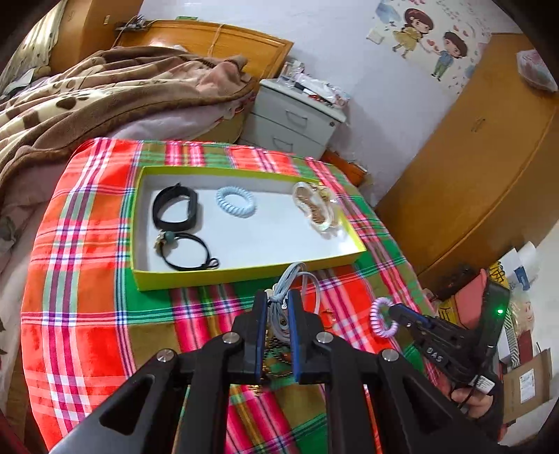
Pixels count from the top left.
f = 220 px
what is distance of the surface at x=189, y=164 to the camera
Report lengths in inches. 11.6 inches
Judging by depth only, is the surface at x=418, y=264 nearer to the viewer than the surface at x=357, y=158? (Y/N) Y
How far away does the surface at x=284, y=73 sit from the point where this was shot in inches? 30.2 inches
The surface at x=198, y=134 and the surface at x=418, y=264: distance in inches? 40.6 inches
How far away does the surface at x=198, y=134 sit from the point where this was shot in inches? 24.2 inches
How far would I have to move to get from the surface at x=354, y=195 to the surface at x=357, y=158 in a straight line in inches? 38.8 inches
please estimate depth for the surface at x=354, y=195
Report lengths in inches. 17.9 inches
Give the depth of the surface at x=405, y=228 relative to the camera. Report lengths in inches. 40.9 inches
